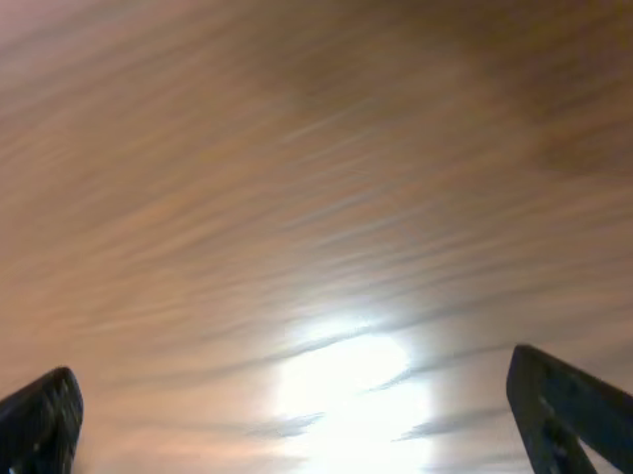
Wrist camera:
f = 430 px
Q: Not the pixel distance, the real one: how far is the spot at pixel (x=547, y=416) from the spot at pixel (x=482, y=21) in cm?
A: 10.9
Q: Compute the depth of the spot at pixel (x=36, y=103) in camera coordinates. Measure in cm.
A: 18.8
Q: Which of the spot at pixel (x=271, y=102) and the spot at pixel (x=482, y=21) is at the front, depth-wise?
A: spot at pixel (x=482, y=21)
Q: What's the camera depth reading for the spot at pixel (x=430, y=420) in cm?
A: 16.6
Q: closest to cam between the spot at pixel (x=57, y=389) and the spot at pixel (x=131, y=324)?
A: spot at pixel (x=57, y=389)
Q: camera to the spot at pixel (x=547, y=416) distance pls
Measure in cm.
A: 8.5
